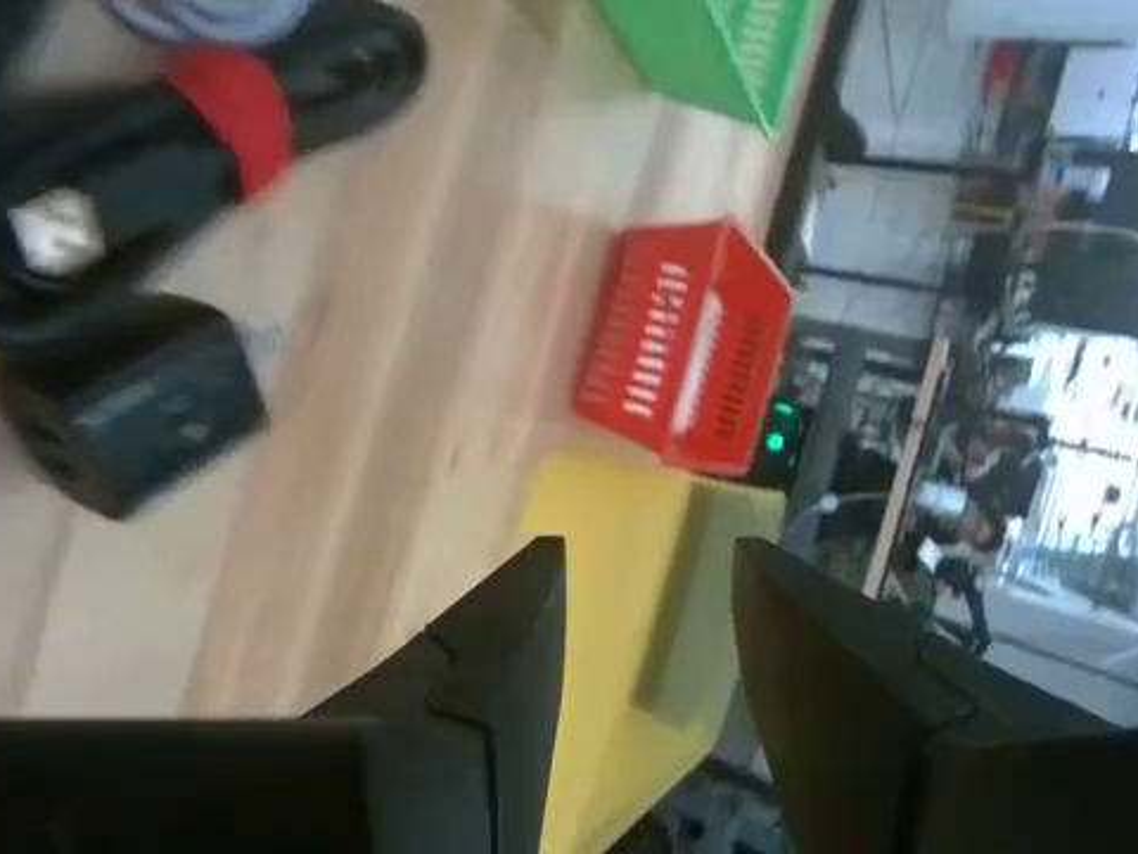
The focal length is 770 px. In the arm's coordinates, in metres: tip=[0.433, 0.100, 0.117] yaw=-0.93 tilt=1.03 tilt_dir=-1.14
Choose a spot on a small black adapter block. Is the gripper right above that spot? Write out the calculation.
Small black adapter block: at (138, 416)
Spot straight below the gripper: (202, 383)
Offset right in the image ~ -0.015 m
Offset up in the image ~ 0.000 m
Image right, in the arm's axes = (cos(yaw), sin(yaw)) = (cos(-0.93), sin(-0.93)) = (0.598, -0.802)
Image up, in the arm's axes = (-sin(yaw), cos(yaw)) = (0.802, 0.598)
Move = offset right * image right + offset up * image up = -0.015 * (0.598, -0.802) + 0.000 * (0.802, 0.598) = (-0.009, 0.012) m
Target = tip + move = (0.433, 0.100) + (-0.009, 0.012) = (0.424, 0.112) m
Length of the move = sqrt((-0.009)**2 + 0.012**2) = 0.015 m
Lined up (within 0.02 m)? 0.015 < 0.02, so yes
